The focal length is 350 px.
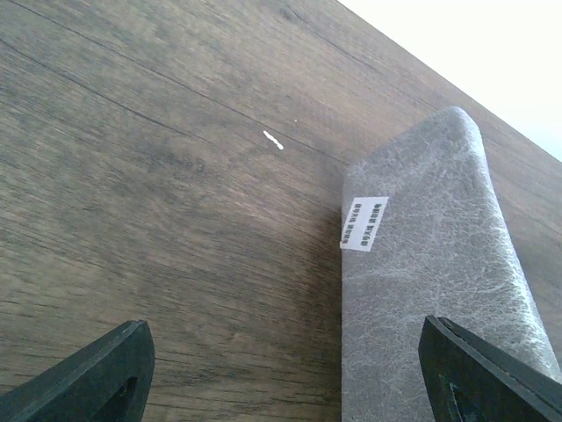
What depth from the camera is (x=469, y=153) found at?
5.19 inches

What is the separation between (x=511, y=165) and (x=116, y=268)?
0.427m

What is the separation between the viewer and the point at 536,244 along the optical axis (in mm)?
325

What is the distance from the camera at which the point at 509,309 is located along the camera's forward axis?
98 mm

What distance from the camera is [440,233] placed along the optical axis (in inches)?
4.97

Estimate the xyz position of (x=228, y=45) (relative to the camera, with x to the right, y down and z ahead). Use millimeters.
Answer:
(-36, -109, 221)

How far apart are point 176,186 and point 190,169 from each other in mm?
12

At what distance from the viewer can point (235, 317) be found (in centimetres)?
13.8

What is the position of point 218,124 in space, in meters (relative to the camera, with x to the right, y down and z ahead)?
(-0.035, -0.048, 0.183)

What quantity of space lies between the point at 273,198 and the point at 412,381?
104 millimetres

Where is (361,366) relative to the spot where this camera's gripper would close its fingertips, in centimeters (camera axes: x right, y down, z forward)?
(2.8, 2.3, 3.4)

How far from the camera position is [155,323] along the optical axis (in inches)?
4.80

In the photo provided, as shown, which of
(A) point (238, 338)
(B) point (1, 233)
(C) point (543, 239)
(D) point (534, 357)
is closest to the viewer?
(D) point (534, 357)

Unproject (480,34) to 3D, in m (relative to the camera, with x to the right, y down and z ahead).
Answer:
(0.230, -0.210, 0.398)

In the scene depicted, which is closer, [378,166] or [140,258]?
[140,258]

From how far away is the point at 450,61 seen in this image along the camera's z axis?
0.428 meters

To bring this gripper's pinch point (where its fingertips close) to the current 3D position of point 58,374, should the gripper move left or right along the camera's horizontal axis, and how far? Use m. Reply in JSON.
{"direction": "left", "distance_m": 0.042}

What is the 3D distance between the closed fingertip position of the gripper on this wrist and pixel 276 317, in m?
0.054

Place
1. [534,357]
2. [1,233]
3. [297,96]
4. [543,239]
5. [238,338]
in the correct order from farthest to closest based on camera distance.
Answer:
[543,239] → [297,96] → [238,338] → [1,233] → [534,357]

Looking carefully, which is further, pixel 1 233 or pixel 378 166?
pixel 378 166

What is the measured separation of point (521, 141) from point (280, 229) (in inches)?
17.23

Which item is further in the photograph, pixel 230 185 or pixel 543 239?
pixel 543 239

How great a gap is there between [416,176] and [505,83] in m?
0.415

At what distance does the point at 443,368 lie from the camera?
0.269 feet

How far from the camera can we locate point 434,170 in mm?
141

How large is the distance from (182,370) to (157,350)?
0.036ft

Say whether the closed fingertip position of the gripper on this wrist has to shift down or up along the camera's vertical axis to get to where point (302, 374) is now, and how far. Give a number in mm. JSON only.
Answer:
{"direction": "down", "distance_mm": 32}
